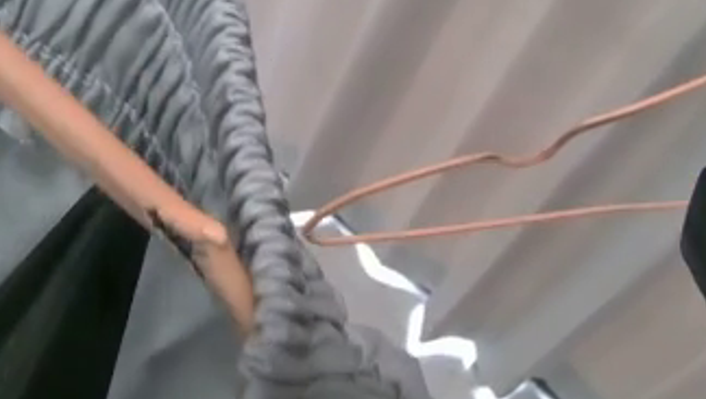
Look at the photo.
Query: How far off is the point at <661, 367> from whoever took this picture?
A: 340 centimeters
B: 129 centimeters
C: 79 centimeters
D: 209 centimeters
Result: B
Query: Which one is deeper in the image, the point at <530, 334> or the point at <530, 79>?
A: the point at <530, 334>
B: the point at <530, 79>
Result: A
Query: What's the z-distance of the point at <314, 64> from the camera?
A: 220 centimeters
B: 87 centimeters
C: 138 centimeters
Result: C
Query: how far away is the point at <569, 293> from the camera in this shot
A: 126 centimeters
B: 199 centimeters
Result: A
